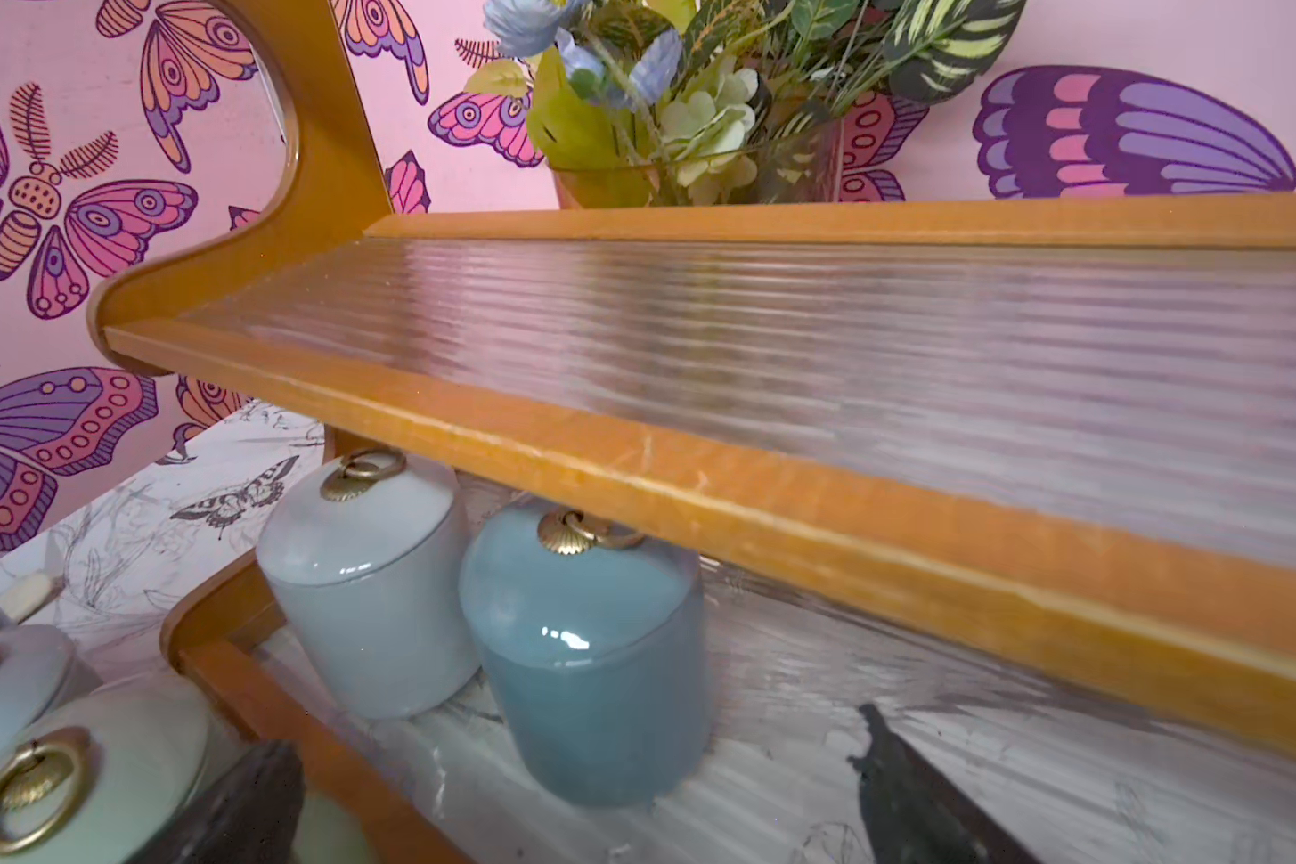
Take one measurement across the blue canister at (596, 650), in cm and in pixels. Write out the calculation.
Real span ≈ 6.6 cm
Edge pixels: (481, 659), (703, 642)
Span in the image = sqrt((703 - 481)^2 + (659 - 642)^2) = 223 px
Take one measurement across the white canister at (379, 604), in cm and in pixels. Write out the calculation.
Real span ≈ 9.8 cm
Edge pixels: (341, 460), (409, 716)
Span in the image = sqrt((409 - 341)^2 + (716 - 460)^2) = 265 px
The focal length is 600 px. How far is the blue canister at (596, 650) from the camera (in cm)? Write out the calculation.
Distance from the camera = focal length * real span / span in the image = 600 * 6.6 / 223 = 17.8 cm
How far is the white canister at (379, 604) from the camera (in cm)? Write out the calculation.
Distance from the camera = focal length * real span / span in the image = 600 * 9.8 / 265 = 22.2 cm
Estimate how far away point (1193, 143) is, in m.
0.357
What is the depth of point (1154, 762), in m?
0.193
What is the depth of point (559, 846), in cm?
20.5
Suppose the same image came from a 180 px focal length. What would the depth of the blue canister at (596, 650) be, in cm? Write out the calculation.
Distance from the camera = focal length * real span / span in the image = 180 * 6.6 / 223 = 5.3 cm
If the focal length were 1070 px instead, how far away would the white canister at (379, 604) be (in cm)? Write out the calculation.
Distance from the camera = focal length * real span / span in the image = 1070 * 9.8 / 265 = 39.6 cm
